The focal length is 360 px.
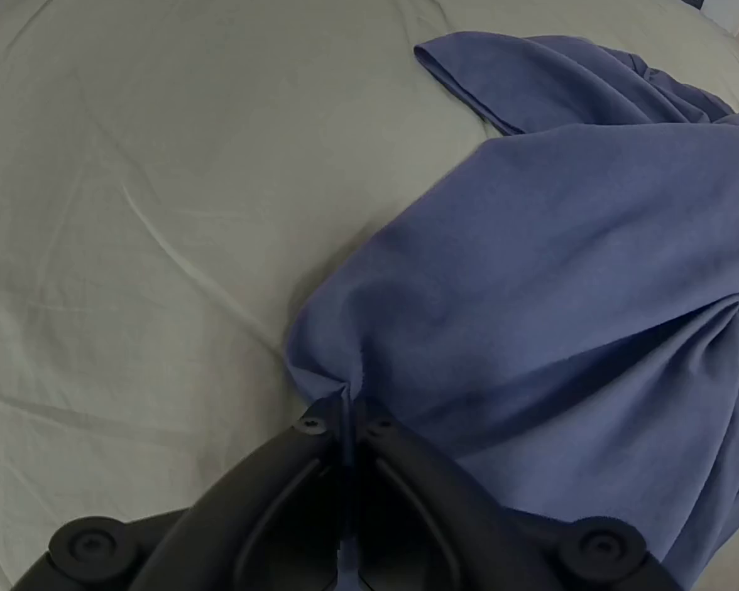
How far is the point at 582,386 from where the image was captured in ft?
0.418

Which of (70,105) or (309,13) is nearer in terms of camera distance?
(70,105)

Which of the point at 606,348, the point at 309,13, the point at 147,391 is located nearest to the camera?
the point at 147,391

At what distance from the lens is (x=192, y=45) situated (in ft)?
0.575

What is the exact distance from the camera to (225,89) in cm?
16.1

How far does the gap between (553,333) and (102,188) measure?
0.211 meters

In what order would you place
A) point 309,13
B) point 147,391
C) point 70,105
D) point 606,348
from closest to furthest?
1. point 147,391
2. point 606,348
3. point 70,105
4. point 309,13

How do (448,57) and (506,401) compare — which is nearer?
(506,401)

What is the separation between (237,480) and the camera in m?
0.068

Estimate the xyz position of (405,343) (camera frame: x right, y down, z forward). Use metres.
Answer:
(0.013, 0.017, 0.124)

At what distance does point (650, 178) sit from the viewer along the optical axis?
0.144m

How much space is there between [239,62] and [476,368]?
204 millimetres

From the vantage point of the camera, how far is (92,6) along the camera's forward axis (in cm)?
20.1

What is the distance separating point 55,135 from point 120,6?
184mm

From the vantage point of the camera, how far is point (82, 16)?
195 mm

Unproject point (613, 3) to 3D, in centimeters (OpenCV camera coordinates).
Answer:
(33.0, -35.8, 28.2)

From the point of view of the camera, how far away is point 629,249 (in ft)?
0.458

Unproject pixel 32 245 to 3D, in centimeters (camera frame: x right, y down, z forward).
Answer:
(-16.4, -1.8, 12.2)

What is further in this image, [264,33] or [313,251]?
[264,33]

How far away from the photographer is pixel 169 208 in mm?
135

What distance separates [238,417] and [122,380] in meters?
0.047

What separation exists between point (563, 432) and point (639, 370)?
0.153ft

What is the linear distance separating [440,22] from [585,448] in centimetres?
26.6
